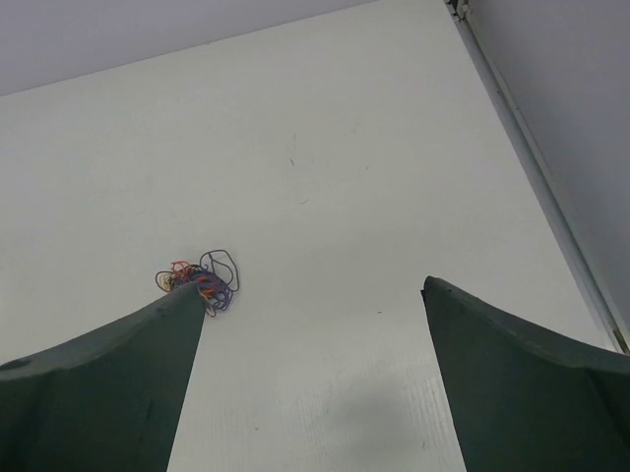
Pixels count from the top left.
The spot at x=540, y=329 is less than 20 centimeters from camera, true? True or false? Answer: true
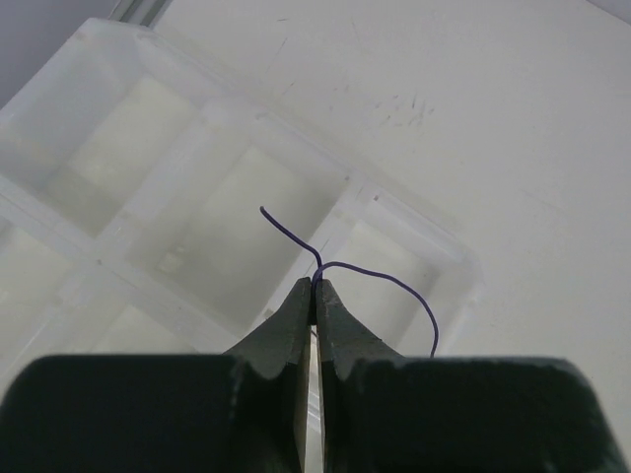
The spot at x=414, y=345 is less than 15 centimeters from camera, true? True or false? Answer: false
